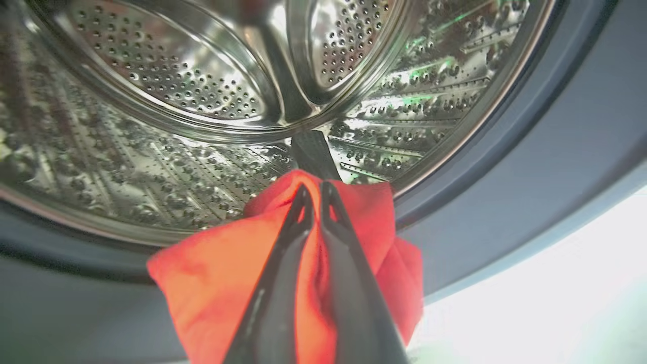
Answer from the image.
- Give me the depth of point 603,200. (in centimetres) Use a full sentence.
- The camera sees point 603,200 at a depth of 12.0 centimetres.
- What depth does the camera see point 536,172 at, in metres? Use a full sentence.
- Point 536,172 lies at roughly 0.153 metres from the camera.
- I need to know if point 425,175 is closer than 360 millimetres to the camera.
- yes
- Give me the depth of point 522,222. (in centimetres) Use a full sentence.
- Point 522,222 appears at a camera distance of 15.5 centimetres.
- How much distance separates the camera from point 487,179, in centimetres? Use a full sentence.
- Relative to the camera, point 487,179 sits at a depth of 18.2 centimetres.
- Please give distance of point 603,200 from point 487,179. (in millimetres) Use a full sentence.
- Point 603,200 and point 487,179 are 66 millimetres apart.
